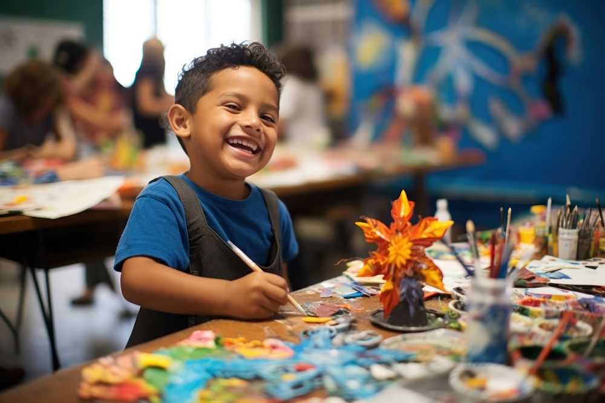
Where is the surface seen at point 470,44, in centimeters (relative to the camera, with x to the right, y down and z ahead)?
(165, -154, 572)

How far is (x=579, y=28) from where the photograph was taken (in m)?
5.15

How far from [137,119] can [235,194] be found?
123 inches

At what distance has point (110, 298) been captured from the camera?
12.9ft

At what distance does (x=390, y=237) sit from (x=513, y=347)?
29cm

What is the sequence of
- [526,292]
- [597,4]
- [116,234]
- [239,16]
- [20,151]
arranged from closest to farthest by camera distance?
1. [526,292]
2. [116,234]
3. [20,151]
4. [597,4]
5. [239,16]

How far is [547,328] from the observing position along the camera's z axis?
3.40 ft

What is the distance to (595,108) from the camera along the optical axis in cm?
514

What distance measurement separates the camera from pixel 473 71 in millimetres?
5723

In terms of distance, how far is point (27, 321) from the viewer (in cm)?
347

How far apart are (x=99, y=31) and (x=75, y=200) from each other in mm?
4329

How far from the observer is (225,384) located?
0.84m

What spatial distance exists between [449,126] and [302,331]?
17.0 feet

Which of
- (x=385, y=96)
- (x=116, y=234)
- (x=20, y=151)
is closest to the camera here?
(x=116, y=234)

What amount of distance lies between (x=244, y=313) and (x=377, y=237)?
287mm

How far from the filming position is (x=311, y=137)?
5.05 m

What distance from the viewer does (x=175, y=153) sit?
13.4 ft

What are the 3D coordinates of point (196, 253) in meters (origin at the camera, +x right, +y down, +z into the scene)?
(-0.24, 0.12, 1.31)

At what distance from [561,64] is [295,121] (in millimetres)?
2456

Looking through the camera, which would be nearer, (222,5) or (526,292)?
(526,292)

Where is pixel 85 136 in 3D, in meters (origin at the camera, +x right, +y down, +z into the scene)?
(-1.77, -0.53, 4.78)

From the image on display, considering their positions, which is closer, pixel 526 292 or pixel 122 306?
pixel 526 292

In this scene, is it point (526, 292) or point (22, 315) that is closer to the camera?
point (526, 292)
